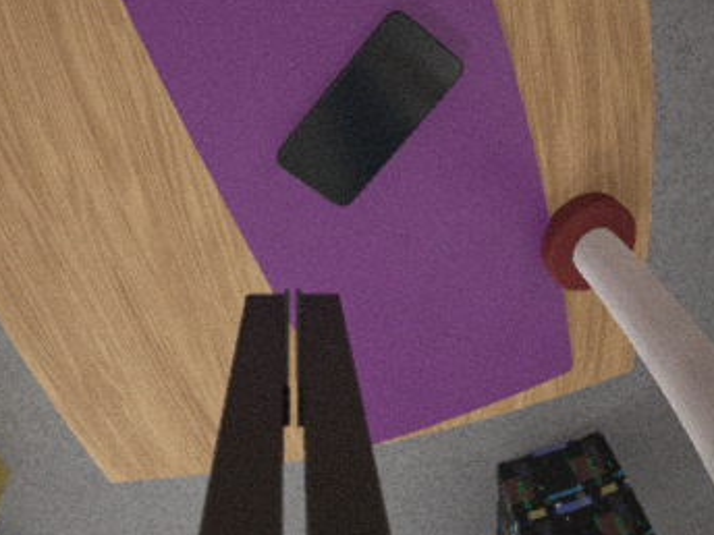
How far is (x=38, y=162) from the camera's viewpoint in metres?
0.379

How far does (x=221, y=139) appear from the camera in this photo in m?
0.387

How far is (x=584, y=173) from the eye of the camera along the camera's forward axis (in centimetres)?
44.3

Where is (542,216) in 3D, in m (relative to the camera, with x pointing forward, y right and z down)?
(0.457, 0.157, -0.040)

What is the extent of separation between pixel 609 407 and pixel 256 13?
71.66 inches

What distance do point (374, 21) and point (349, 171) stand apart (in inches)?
4.30

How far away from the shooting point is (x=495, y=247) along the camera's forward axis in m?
0.467

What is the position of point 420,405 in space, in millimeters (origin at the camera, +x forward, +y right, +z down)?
(562, 65, 141)

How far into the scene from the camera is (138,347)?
0.485 m

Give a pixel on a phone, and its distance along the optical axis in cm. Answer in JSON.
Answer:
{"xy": [370, 108], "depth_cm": 38.0}

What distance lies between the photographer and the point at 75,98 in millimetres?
356

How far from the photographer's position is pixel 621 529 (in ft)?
4.894

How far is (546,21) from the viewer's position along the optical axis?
0.370 metres
